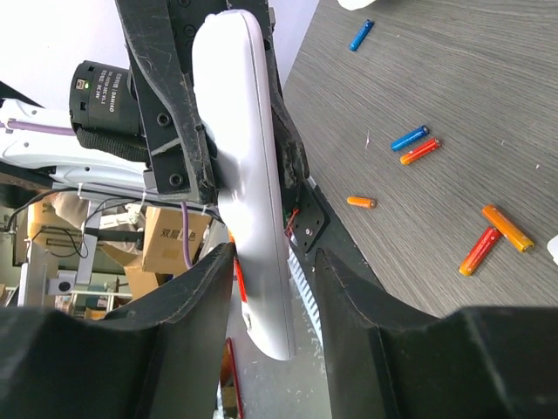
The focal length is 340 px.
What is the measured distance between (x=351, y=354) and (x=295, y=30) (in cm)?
71.1

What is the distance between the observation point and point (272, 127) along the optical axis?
10.5cm

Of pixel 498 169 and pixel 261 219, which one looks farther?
pixel 498 169

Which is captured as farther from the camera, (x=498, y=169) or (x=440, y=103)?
(x=440, y=103)

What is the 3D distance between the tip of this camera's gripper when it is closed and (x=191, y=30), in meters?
0.11

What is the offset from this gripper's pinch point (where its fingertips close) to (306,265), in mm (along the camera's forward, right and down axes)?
(338, 40, 63)

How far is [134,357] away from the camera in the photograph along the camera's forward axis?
0.05 meters

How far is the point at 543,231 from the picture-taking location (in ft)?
0.76

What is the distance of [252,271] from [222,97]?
0.06 meters

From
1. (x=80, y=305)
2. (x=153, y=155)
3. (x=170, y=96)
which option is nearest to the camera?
(x=170, y=96)

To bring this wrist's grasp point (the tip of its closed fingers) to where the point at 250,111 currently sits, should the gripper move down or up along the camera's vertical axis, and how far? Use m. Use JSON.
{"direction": "up", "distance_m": 0.047}

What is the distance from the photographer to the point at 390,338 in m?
0.05

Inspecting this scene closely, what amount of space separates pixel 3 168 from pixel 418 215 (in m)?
0.43

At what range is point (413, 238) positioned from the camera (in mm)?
330

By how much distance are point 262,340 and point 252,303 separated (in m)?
0.02

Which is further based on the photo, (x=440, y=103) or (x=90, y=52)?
(x=90, y=52)

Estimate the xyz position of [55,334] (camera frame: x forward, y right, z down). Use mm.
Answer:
(35, -23, 13)

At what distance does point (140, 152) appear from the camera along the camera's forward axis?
0.854 feet

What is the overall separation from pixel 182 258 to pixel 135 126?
0.81 metres

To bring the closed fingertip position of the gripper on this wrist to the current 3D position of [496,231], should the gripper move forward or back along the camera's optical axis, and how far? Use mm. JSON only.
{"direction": "forward", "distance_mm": 106}

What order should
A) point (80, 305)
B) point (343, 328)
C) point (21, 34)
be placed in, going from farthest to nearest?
point (80, 305)
point (21, 34)
point (343, 328)

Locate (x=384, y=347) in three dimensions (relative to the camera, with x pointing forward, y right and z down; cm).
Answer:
(5.1, 1.6, 2.1)

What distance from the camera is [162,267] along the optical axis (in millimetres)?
998

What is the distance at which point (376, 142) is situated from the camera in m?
0.40

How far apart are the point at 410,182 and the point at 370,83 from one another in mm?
156

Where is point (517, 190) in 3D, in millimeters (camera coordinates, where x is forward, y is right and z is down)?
(252, 176, -14)

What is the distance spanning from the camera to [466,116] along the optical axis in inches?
11.78
